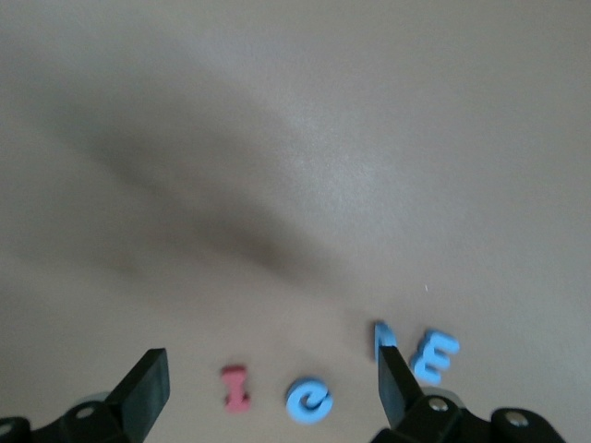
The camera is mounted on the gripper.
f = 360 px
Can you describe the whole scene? The camera looks at a plain greyish-beige surface, with a blurry dark shadow in the upper left. Near the bottom are a small red piece shaped like an I and some blue letter-shaped pieces, one of them partly hidden by a gripper finger. Two black gripper fingers come in from the bottom corners.
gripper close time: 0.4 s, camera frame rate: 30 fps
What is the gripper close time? 0.4 s
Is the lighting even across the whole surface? No, there's a dark shadow.
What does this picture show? A black two-fingered gripper is over a plain greyish-beige surface with a few small red and blue letter-shaped pieces on it.
How far are the spot at pixel (533,123) and the red letter at (237,389) from each other (inches)? 10.8 inches
Which is more close to camera, the spot at pixel (49,14) or the spot at pixel (489,195)? The spot at pixel (49,14)
